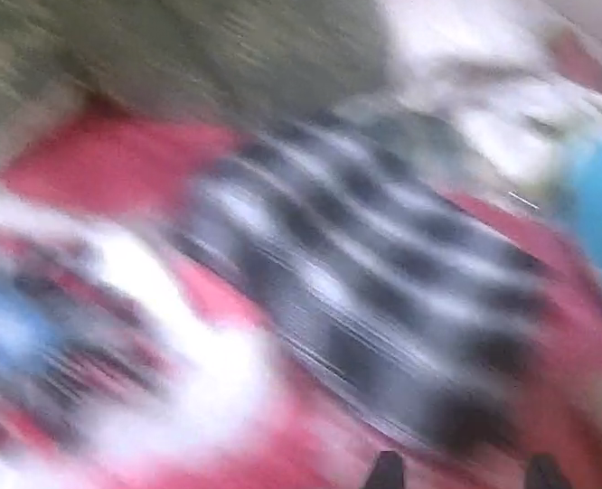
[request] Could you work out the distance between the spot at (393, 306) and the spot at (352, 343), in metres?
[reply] Roughly 0.049 m
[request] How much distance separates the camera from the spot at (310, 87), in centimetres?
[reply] Roughly 52.3 cm
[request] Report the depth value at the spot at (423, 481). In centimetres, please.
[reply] Roughly 28.5 cm
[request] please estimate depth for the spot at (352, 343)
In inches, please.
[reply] Roughly 12.6 in
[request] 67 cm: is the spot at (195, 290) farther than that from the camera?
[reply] No
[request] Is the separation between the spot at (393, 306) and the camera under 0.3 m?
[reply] No
